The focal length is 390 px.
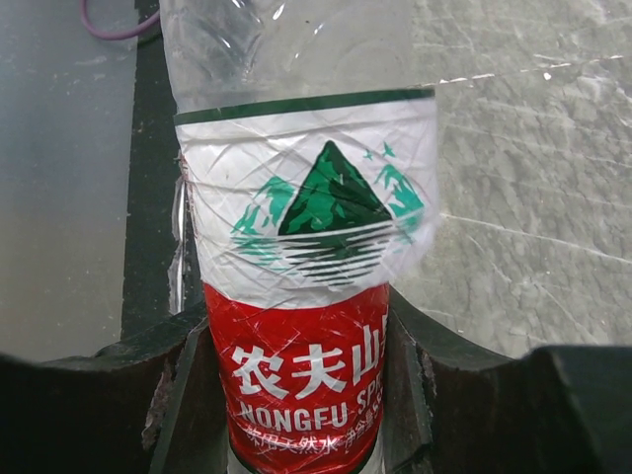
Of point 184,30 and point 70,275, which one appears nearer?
point 184,30

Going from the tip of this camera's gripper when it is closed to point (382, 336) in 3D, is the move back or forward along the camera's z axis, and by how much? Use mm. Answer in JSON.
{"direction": "back", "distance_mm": 56}

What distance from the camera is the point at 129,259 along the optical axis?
333 mm

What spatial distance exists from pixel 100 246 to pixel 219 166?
1.063ft

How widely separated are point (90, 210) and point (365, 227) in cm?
35.6

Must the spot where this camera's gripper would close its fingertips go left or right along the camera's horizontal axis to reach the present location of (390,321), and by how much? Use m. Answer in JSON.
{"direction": "right", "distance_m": 0.022}

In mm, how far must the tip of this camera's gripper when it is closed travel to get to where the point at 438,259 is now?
176

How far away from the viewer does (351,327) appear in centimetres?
8.1

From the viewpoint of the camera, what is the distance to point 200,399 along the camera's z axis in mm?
89

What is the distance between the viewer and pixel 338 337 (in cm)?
8.0

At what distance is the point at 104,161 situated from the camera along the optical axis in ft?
1.192

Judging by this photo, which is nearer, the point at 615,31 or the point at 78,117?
the point at 615,31

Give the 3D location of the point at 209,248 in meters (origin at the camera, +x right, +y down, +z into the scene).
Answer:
(-0.023, 0.003, 0.080)

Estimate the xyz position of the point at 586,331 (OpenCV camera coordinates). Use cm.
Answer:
(18.5, 6.8, 27.0)

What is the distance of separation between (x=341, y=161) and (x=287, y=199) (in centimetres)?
1.2

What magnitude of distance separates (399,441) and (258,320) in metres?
0.040

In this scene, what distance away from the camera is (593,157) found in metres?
0.300

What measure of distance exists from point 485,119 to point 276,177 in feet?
0.989

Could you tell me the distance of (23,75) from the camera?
40.7 cm

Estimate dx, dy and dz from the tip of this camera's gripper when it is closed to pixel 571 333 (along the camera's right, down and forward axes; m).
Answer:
(0.181, 0.051, 0.122)

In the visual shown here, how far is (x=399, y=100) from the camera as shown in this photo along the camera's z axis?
0.239 ft

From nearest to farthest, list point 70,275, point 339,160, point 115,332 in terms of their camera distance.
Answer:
point 339,160 → point 115,332 → point 70,275

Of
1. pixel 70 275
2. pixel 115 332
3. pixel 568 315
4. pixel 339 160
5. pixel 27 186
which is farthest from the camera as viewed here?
pixel 27 186

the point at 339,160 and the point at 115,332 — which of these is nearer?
the point at 339,160

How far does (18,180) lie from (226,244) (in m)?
0.413

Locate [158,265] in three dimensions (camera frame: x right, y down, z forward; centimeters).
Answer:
(-13.9, 2.5, 32.7)

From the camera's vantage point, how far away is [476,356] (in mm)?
71
